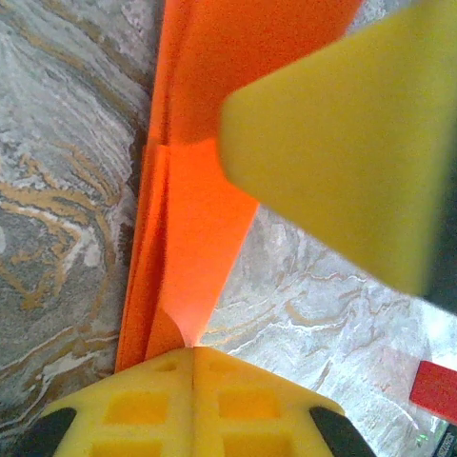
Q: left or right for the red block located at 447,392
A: Right.
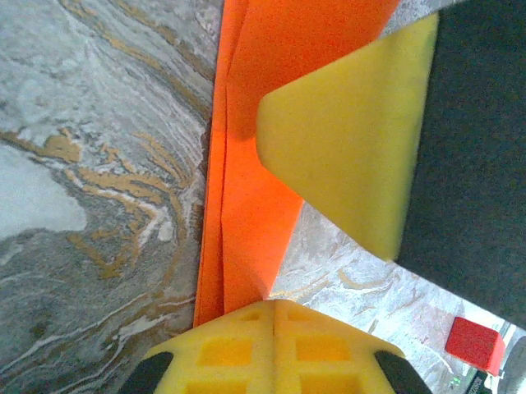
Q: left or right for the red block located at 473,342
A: Right.
